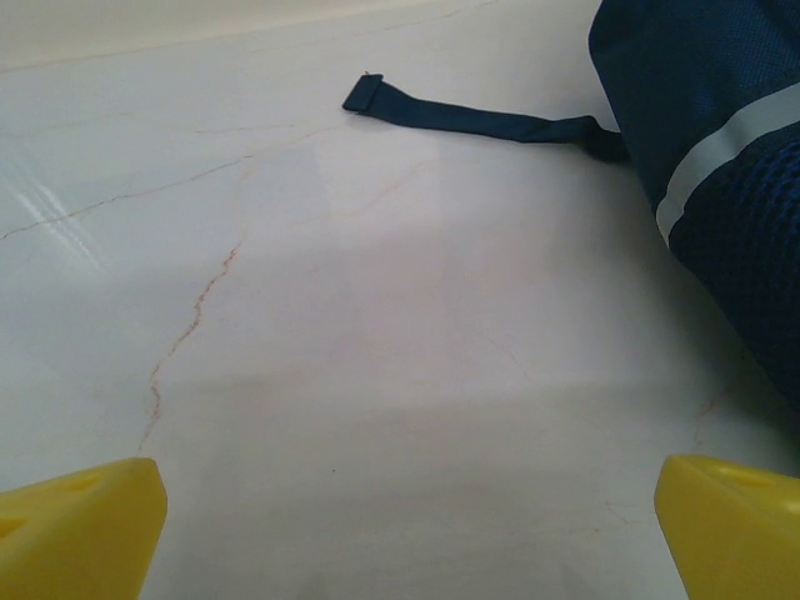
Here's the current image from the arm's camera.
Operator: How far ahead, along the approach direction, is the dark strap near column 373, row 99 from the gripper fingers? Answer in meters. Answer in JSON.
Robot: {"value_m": 0.228}
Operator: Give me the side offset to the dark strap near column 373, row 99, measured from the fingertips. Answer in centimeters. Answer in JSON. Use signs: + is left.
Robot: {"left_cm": 1.9}
